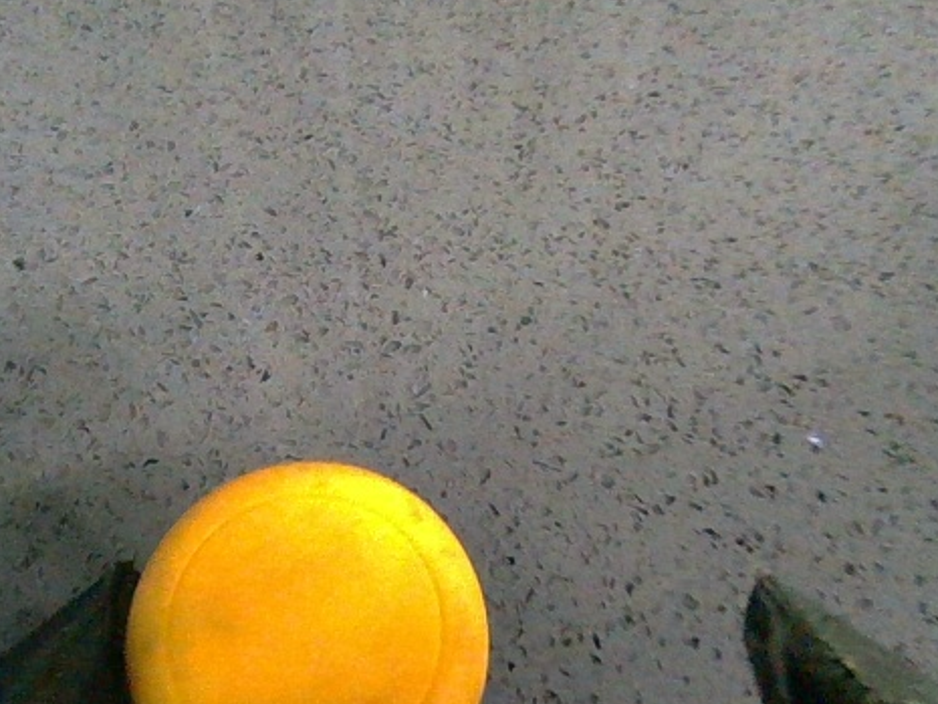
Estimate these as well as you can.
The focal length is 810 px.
How far laterally do the gripper fingers have to travel to be aligned with the cap at pixel (309, 644) (mm)? Use signs: + is right.
=> -15
